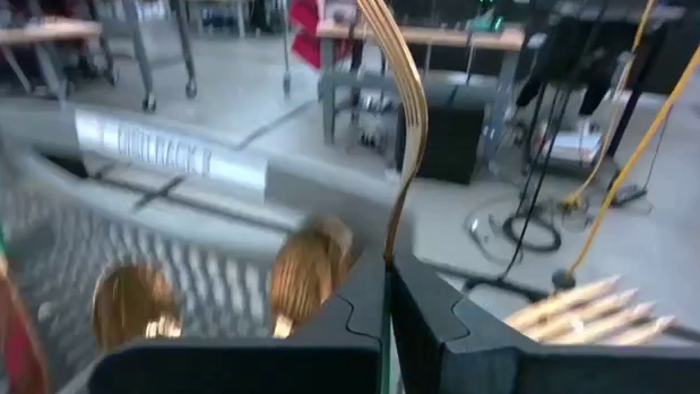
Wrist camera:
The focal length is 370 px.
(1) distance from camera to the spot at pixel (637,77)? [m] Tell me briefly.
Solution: That's 2.22 m.
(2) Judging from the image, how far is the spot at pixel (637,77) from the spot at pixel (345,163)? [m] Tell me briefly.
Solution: Around 1.89 m.
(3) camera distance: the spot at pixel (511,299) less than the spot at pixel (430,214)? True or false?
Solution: True
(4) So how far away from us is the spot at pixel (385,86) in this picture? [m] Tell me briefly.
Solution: Its depth is about 2.36 m.
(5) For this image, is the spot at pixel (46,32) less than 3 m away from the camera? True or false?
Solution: True
